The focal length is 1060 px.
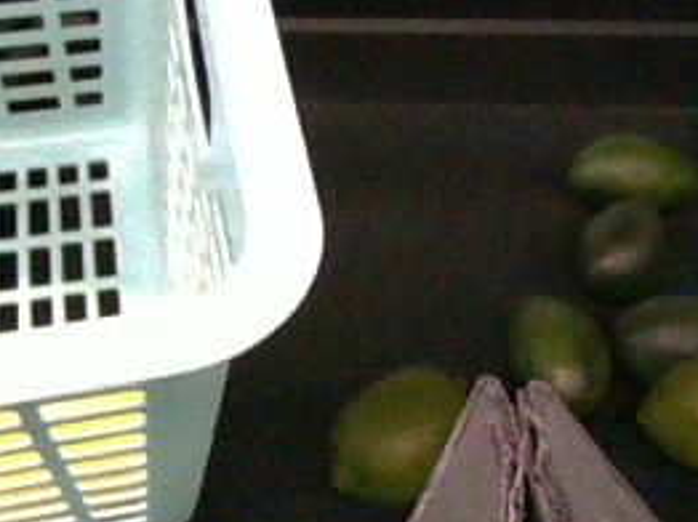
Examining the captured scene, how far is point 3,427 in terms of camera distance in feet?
0.882

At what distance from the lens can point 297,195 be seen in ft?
0.819

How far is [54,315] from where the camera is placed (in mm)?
444

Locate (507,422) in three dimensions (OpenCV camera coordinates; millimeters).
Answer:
(14, 14, 91)

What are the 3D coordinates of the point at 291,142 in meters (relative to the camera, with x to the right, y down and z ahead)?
(-0.014, -0.029, 0.261)

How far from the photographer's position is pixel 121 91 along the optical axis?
1.626 feet

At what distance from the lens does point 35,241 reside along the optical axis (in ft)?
1.544

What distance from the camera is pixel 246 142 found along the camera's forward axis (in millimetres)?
261

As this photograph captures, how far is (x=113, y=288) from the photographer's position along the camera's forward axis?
1.487ft

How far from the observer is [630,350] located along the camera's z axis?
618mm

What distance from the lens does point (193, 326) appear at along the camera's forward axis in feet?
0.742
